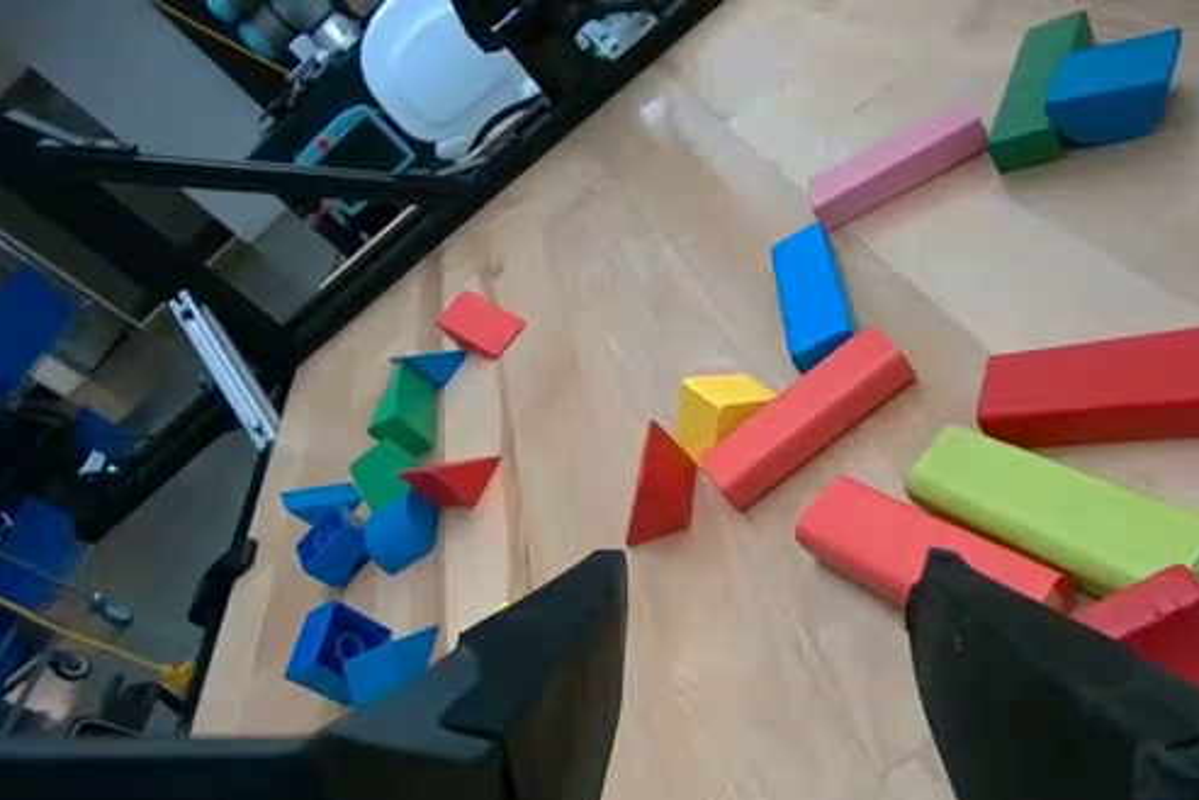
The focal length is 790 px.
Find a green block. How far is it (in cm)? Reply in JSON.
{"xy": [1100, 531], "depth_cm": 18.5}
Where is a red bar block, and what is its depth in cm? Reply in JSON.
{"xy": [1197, 380], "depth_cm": 19.3}
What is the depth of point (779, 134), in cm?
43.9
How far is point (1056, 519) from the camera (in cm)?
19.3
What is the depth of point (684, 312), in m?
0.38
